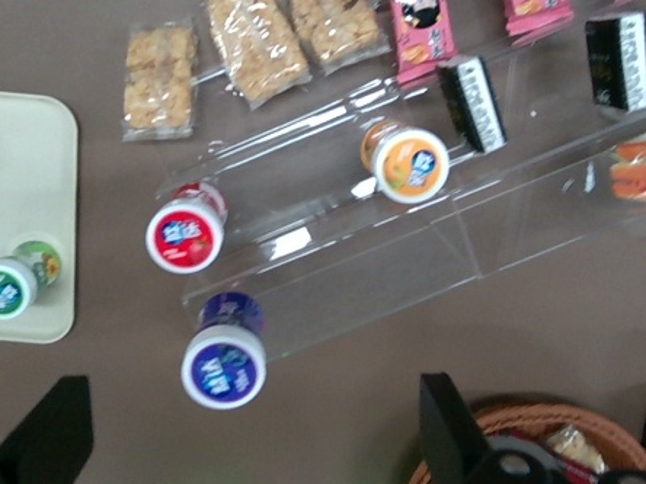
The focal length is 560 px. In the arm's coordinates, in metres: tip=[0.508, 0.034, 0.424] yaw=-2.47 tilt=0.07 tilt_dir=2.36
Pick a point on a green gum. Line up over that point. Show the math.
Green gum: pixel (5, 287)
Going straight down, the gripper lands at: (284, 156)
Offset right in the picture: about -0.257 m
Offset up in the picture: about -0.102 m
Picture right, in the arm's axes = (cos(yaw), sin(yaw)) = (cos(-2.47), sin(-2.47)) = (-0.783, -0.622)
Picture up, in the arm's axes = (-sin(yaw), cos(yaw)) = (0.622, -0.783)
Move = offset right * picture right + offset up * picture up = -0.257 * (-0.783, -0.622) + (-0.102) * (0.622, -0.783) = (0.138, 0.240) m
Goal = tip + move = (0.508, 0.034) + (0.138, 0.240) = (0.646, 0.274) m
Length of the move = sqrt(0.138^2 + 0.240^2) = 0.277 m
Lined up before moving (within 0.02 m)? 0.277 >= 0.02, so no
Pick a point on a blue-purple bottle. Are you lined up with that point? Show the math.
Blue-purple bottle: pixel (224, 364)
Going straight down, the gripper lands at: (284, 156)
Offset right in the picture: about -0.038 m
Offset up in the picture: about -0.104 m
Picture right, in the arm's axes = (cos(yaw), sin(yaw)) = (cos(-2.47), sin(-2.47)) = (-0.783, -0.622)
Picture up, in the arm's axes = (-sin(yaw), cos(yaw)) = (0.622, -0.783)
Move = offset right * picture right + offset up * picture up = -0.038 * (-0.783, -0.622) + (-0.104) * (0.622, -0.783) = (-0.035, 0.105) m
Goal = tip + move = (0.508, 0.034) + (-0.035, 0.105) = (0.473, 0.139) m
Length of the move = sqrt((-0.035)^2 + 0.105^2) = 0.111 m
Lined up (within 0.02 m)? 0.111 >= 0.02, so no
